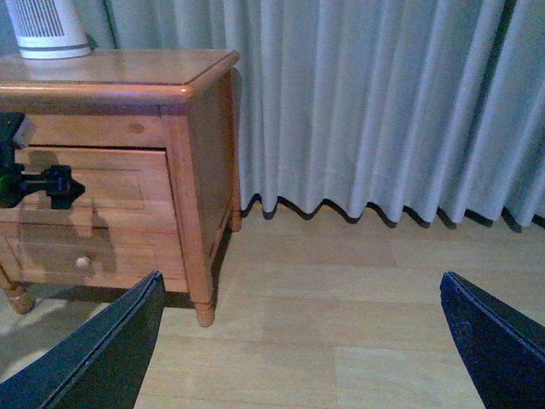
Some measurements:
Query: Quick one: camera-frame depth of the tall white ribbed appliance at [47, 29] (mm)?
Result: 662 millimeters
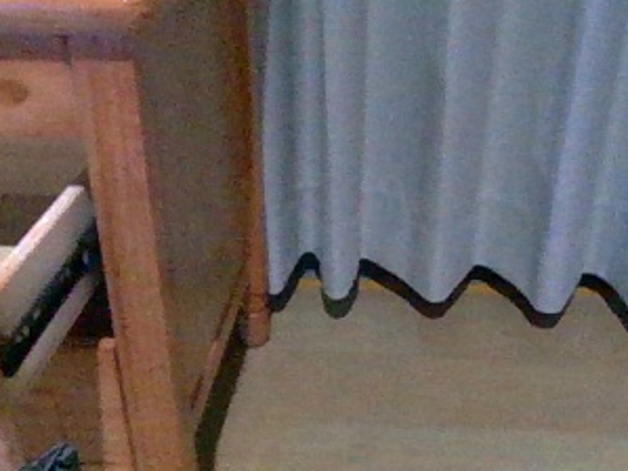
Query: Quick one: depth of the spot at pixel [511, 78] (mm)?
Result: 965 millimeters
